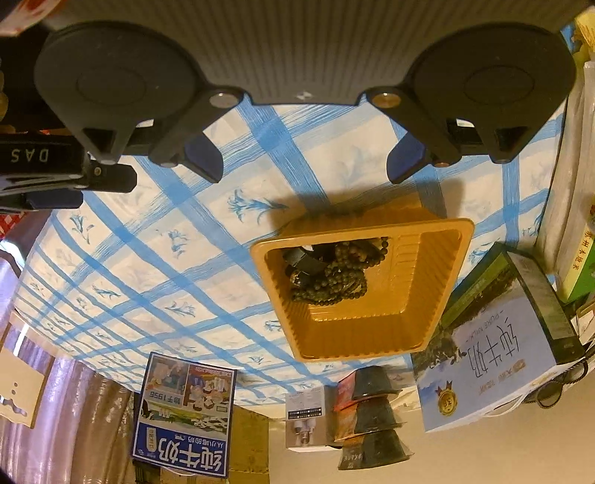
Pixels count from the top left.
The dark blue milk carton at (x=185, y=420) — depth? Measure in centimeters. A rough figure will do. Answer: Approximately 49 cm.
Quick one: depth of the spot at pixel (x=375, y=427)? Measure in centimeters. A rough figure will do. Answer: Approximately 51 cm.
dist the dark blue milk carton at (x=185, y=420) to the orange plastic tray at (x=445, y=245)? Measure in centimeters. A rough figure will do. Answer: Approximately 61 cm.
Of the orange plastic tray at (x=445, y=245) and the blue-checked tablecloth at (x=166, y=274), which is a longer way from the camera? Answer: The blue-checked tablecloth.
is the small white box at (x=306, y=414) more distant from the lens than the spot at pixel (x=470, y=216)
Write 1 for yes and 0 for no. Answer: 1
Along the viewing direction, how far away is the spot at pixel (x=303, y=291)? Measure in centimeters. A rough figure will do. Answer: Approximately 30 cm.
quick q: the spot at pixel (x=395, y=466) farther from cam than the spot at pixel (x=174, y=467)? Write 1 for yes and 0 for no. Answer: 1
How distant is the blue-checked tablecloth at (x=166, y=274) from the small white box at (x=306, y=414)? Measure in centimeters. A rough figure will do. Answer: Approximately 55 cm.
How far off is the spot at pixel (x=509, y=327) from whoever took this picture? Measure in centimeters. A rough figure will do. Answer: Approximately 27 cm.
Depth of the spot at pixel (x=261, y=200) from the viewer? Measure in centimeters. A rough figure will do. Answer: Approximately 28 cm.
